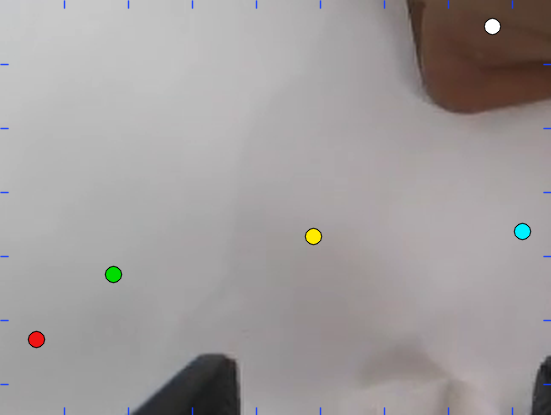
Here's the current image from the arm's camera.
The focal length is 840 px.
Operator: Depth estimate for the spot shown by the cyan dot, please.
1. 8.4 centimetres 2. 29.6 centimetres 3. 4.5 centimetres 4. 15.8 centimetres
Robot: 4
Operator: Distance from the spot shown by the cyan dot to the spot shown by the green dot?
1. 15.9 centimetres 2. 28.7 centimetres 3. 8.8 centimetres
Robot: 3
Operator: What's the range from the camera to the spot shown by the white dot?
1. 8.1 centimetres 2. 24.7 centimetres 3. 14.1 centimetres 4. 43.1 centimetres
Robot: 3
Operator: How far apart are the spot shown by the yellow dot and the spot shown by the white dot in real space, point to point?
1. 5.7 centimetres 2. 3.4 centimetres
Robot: 1
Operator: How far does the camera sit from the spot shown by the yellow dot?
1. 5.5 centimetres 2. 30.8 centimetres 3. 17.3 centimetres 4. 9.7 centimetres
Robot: 3
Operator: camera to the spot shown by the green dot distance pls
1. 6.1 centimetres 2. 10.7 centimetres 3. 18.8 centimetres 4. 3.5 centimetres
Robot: 3
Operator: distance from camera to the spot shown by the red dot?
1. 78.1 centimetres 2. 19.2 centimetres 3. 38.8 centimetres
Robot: 2
